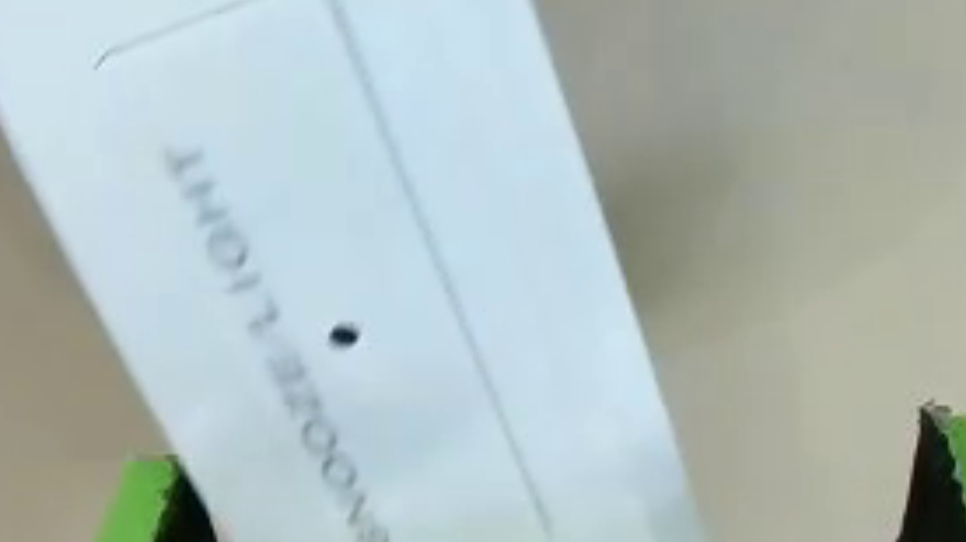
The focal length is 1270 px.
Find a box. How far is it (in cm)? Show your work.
Pixel: (232, 5)
Edge pixels: (61, 243), (554, 73)
Span in pixels = sqrt((554 - 61)^2 + (243 - 73)^2) = 521 px
True span ≈ 4.6 cm
Depth = focal length * true span / span in pixels = 1270 * 4.6 / 521 = 11.2 cm
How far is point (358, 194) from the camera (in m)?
0.111
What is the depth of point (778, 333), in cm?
21.1
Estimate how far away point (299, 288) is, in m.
0.114
